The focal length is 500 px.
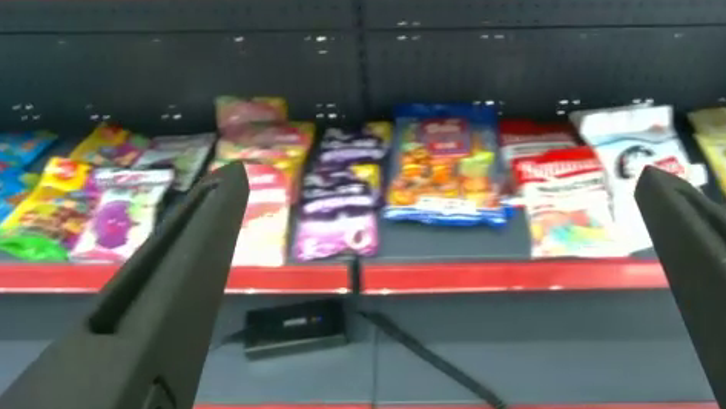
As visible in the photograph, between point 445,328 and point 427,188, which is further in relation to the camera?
point 445,328

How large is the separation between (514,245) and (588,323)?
0.451m

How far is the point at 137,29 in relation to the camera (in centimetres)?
74.2

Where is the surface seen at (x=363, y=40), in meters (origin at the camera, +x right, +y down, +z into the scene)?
(0.001, -0.234, 0.728)

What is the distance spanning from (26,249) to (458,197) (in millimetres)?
579

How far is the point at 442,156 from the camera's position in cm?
71.7

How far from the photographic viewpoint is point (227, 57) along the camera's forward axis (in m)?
0.764

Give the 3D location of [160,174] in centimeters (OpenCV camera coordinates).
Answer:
(-28.0, -4.1, 73.1)

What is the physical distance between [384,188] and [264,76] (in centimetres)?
25.6

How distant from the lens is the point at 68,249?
0.710 meters

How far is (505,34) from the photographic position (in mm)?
708

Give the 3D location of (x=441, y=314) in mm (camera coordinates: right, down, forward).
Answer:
(158, 221, 1003)

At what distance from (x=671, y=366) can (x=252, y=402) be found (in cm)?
77.7

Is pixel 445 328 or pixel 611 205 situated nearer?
pixel 611 205

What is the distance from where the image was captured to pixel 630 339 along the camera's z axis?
0.944m

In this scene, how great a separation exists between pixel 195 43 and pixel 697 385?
1036 millimetres

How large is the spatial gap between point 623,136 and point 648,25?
16.1 cm

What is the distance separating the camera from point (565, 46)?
2.350ft

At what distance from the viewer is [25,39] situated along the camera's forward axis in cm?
76.4

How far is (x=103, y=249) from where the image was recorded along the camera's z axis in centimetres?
68.9

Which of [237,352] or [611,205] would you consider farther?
[237,352]
